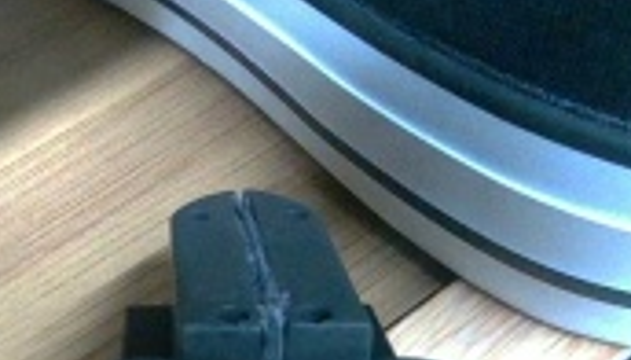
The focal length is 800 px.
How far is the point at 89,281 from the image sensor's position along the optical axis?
0.113 metres

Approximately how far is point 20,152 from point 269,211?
5.3 centimetres

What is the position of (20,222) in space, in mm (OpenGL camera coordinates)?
(-46, -6, -120)

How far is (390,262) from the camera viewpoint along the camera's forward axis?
126mm

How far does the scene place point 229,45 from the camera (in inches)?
5.16

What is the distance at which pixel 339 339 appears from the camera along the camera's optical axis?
0.078 metres

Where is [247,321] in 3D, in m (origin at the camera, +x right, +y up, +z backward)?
(-0.007, -0.014, -0.079)

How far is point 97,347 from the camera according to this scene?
0.352ft

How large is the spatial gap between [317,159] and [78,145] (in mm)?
40

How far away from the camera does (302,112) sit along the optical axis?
0.418 ft

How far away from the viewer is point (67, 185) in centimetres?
12.4

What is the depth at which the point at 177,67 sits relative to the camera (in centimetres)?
14.2

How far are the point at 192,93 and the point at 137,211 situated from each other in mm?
27

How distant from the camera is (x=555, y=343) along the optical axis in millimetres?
120

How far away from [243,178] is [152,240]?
0.019 meters

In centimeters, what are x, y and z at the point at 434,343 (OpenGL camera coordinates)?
(1.7, -2.4, -11.8)
